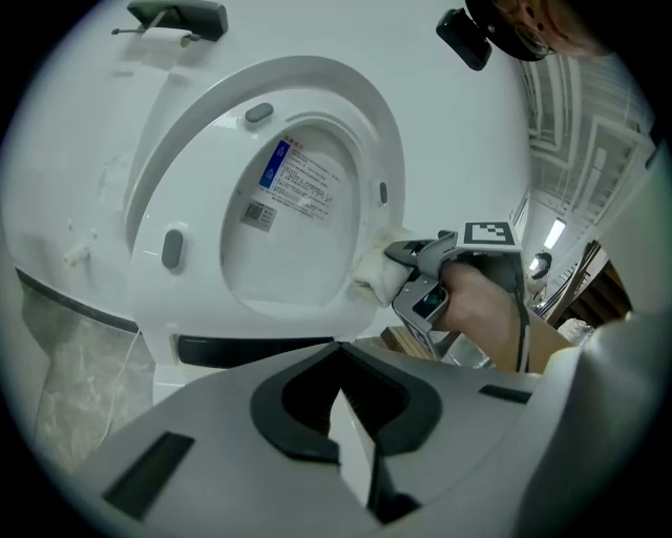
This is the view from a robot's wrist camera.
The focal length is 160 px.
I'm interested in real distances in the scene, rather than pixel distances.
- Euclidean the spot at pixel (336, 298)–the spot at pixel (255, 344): 6 inches.
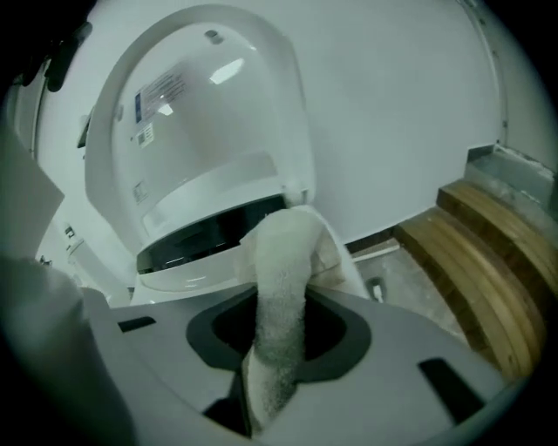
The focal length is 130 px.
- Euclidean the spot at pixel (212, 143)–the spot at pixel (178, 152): 3 inches.
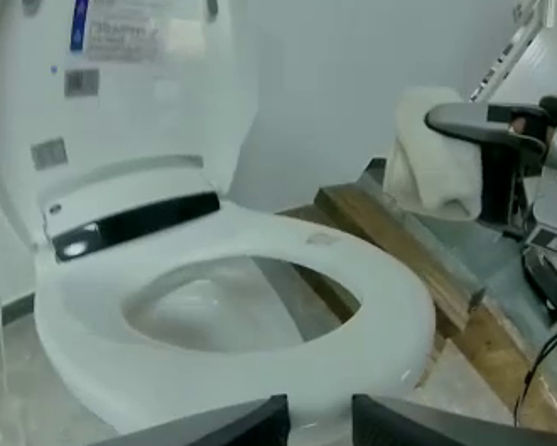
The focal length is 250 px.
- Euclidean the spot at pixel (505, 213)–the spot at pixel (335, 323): 35 inches.
